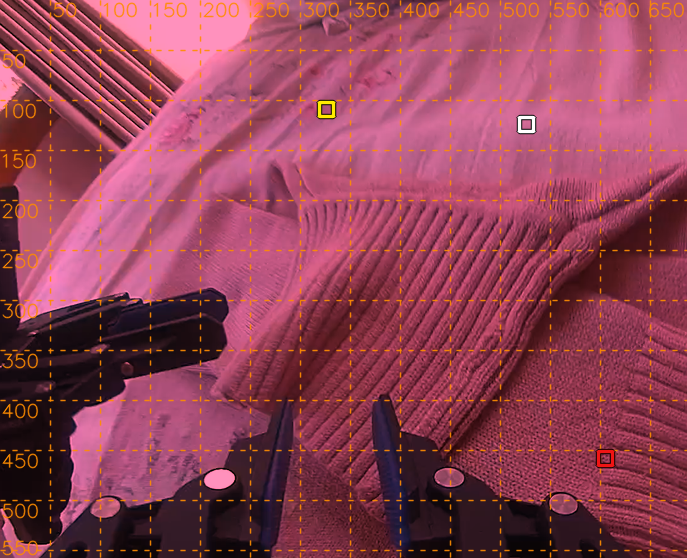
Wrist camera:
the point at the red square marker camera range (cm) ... 11.3
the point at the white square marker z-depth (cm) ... 21.5
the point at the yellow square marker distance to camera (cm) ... 36.6
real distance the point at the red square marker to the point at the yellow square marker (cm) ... 37.2
